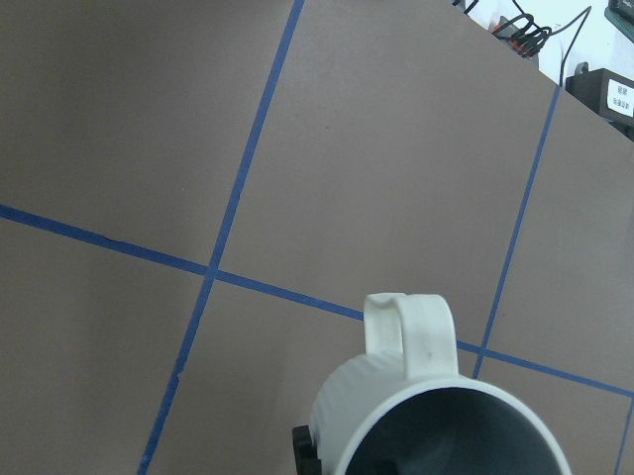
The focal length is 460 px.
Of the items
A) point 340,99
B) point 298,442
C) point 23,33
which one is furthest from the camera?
point 340,99

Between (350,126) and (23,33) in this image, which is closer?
(23,33)

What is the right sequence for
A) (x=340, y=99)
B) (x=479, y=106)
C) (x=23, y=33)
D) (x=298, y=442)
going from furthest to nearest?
(x=479, y=106) > (x=340, y=99) > (x=23, y=33) > (x=298, y=442)

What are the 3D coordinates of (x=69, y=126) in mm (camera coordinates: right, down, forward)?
(-211, -97, 392)

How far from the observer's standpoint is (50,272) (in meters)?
0.39

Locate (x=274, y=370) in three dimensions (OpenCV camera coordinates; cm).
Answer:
(-4.5, 13.9, 49.3)

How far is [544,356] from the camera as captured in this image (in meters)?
0.69

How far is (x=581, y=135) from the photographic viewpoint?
0.70m

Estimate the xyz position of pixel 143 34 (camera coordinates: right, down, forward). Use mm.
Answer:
(-157, -186, 413)

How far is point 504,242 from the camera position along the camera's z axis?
63.8 cm

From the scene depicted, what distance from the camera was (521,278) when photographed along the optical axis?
65.8 cm

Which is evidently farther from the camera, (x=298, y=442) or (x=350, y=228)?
(x=350, y=228)

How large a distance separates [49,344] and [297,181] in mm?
276

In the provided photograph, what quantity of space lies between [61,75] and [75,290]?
0.18 metres

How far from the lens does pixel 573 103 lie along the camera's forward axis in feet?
2.25

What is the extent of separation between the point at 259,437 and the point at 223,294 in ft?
0.53

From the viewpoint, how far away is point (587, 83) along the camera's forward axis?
79.4 cm

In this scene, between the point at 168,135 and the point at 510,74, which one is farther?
the point at 510,74

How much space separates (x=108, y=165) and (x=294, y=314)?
235mm

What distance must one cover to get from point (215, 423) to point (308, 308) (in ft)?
0.49

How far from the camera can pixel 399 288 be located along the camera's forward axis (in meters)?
0.56

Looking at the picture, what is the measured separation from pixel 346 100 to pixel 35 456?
0.45 m

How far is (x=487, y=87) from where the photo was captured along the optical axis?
605 millimetres
